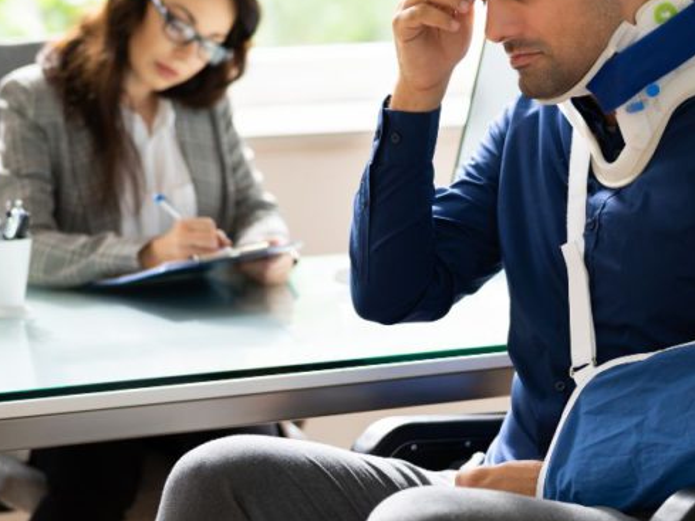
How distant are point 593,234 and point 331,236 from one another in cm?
211

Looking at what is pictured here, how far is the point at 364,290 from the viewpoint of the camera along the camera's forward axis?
198 cm

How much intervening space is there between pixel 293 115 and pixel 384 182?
7.29 feet

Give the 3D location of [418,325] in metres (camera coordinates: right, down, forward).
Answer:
(0.09, 0.08, 2.16)

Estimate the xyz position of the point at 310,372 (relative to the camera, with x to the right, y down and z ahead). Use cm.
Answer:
(-4, 12, 192)

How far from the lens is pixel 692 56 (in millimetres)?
1746

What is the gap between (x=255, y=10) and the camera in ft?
9.35

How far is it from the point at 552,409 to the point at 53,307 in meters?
0.73

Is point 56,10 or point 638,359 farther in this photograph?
point 56,10

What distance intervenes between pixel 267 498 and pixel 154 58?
1189 millimetres

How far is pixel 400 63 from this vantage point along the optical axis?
1936 mm

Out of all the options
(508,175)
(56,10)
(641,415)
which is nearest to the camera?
(641,415)

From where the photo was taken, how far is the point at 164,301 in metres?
2.31

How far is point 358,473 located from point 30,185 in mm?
1034

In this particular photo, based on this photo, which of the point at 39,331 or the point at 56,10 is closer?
the point at 39,331

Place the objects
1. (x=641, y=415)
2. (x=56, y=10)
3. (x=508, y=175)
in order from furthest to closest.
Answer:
1. (x=56, y=10)
2. (x=508, y=175)
3. (x=641, y=415)

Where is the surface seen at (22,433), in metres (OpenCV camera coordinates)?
(-0.33, 0.17, 1.80)

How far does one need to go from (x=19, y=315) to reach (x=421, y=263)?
554mm

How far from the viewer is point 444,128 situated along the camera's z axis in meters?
3.98

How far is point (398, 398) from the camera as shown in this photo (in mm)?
1976

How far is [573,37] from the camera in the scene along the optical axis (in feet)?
5.80

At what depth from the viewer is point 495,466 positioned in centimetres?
179

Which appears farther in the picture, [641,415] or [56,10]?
[56,10]
